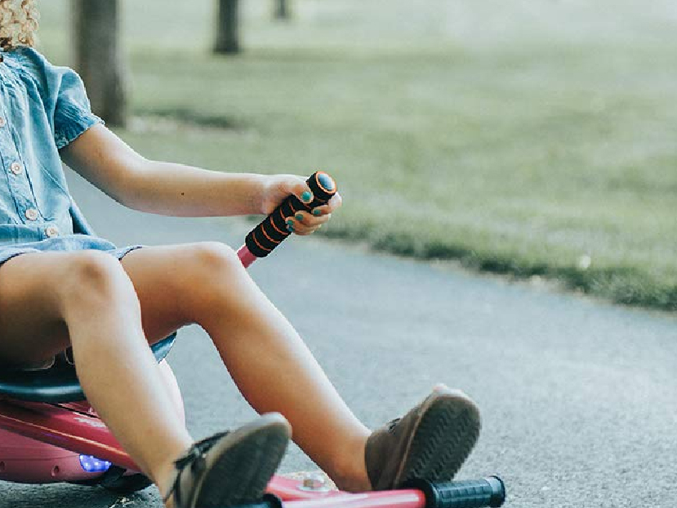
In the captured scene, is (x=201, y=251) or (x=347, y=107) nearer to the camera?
(x=201, y=251)

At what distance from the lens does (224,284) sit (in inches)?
114

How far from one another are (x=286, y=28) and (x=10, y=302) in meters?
21.1

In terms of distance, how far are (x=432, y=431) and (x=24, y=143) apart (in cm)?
112

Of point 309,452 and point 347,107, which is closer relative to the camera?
point 309,452

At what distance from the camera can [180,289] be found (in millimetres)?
2917

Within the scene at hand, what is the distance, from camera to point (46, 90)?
3450 mm

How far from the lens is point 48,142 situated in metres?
3.35

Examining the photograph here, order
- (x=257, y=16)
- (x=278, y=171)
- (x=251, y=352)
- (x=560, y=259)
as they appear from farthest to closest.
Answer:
(x=257, y=16) > (x=278, y=171) > (x=560, y=259) > (x=251, y=352)

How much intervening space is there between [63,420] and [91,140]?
0.72 m

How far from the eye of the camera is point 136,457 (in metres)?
2.63

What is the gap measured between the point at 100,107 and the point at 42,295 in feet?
28.1

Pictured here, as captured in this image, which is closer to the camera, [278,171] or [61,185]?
[61,185]

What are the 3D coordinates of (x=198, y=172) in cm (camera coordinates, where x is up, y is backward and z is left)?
(17, -334, 29)

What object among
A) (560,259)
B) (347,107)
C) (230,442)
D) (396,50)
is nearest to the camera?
(230,442)

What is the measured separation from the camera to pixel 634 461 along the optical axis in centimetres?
410

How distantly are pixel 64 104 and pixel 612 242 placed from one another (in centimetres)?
423

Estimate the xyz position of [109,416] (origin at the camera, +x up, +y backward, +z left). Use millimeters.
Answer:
(-271, -2662, 379)

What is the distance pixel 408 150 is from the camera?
1056 centimetres

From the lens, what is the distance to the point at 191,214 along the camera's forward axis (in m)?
3.41

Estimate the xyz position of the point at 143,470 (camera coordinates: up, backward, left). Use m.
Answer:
(-0.36, -2.64, 0.32)

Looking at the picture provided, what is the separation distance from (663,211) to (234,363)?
19.1 ft

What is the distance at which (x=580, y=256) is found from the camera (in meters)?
6.84
